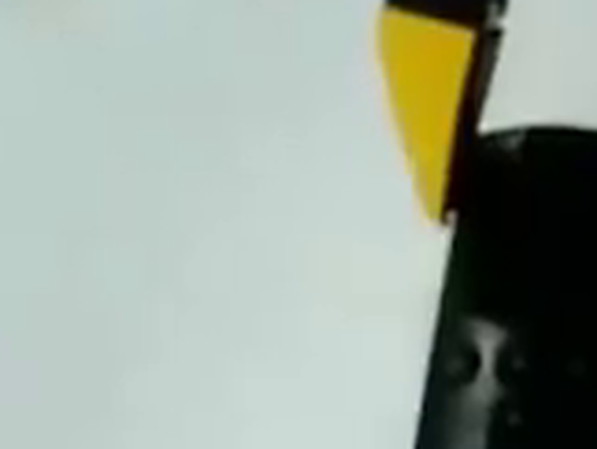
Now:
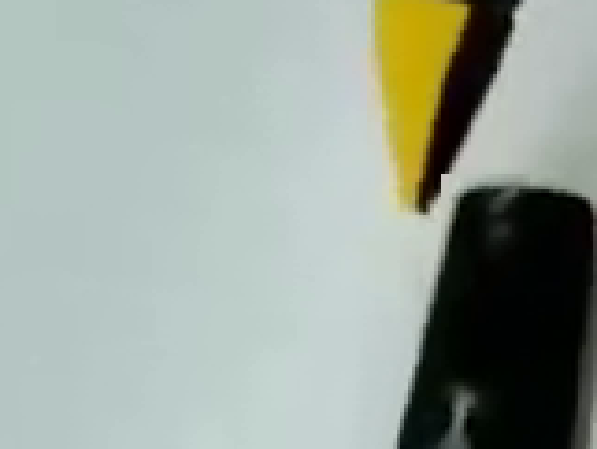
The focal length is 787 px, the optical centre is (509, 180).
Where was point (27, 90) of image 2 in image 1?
out of view
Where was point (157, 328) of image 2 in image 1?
out of view
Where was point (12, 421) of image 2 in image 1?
out of view
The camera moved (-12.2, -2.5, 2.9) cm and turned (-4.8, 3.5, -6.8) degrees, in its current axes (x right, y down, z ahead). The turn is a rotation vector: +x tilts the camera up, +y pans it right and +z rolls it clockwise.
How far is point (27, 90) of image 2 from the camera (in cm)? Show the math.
In image 1: out of view, so can't triangulate
Depth by eye ≈ 26.1 cm
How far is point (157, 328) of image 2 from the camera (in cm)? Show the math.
In image 1: out of view, so can't triangulate
Depth by eye ≈ 19.6 cm
